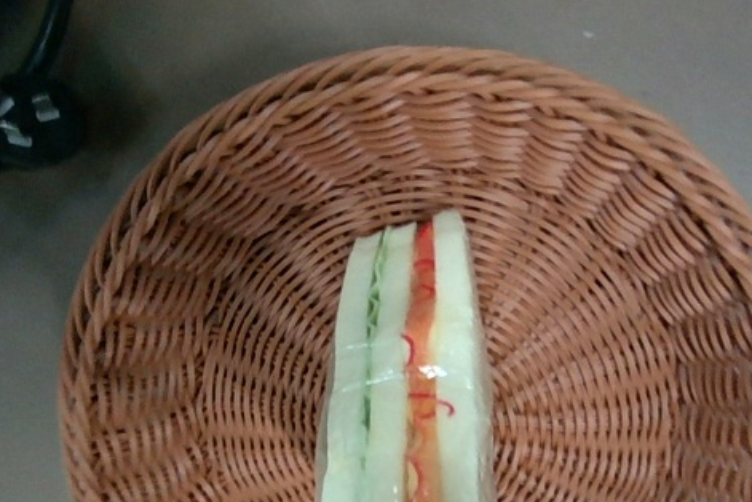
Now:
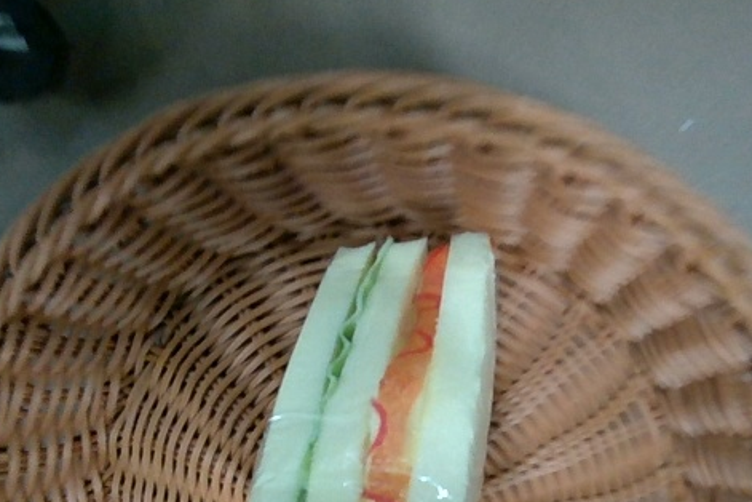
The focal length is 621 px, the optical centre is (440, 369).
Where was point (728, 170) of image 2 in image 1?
[633, 61]
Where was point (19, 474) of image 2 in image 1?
[138, 449]
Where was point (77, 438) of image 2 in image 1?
[173, 415]
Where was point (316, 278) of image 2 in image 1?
[327, 237]
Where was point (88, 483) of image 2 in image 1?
[189, 450]
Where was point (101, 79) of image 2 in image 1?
[117, 126]
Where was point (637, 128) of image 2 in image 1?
[551, 47]
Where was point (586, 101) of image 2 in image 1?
[504, 37]
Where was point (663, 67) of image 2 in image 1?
out of view
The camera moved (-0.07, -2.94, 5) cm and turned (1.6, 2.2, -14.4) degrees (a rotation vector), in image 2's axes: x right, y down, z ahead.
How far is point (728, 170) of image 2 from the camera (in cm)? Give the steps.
Match in image 1: (633, 61)
Lens distortion: small
Without the rotation = (633, 61) rotated by (-1.6, -2.2, 14.4) degrees = (672, 139)
Disparity in x = 672 - 728 = -56 px
Pixels from centre = 672 - 440 = 232 px
Depth = (focal length * move right - pixels from centre * move ahead) / disparity = (621 * (-0.07) - 232 * 5) / (-56) = (-43.47 - 1160) / (-56) = -1203.47 / (-56) = 21.5 cm
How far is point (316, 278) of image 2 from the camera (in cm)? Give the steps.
Match in image 1: (327, 237)
Lens distortion: small
Without the rotation = (327, 237) rotated by (-1.6, -2.2, 14.4) degrees = (338, 227)
Disparity in y = 227 - 278 = -51 px
Pixels from centre = 227 - 369 = -142 px
Depth = (focal length * move down - pixels from centre * move ahead) / disparity = (621 * (-2.94) - (-142) * 5) / (-51) = (-1825.74 - (-710)) / (-51) = -1115.74 / (-51) = 21.9 cm
